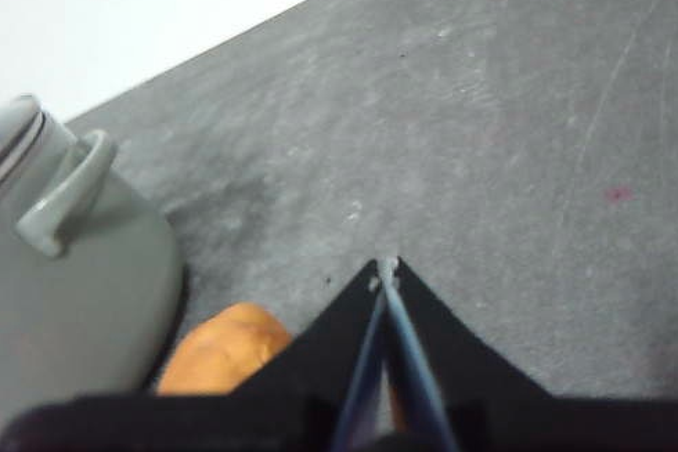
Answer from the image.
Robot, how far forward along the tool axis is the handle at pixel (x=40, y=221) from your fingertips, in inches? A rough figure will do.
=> ~6 inches
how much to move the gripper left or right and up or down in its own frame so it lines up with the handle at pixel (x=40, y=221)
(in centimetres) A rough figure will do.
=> left 16 centimetres, down 6 centimetres
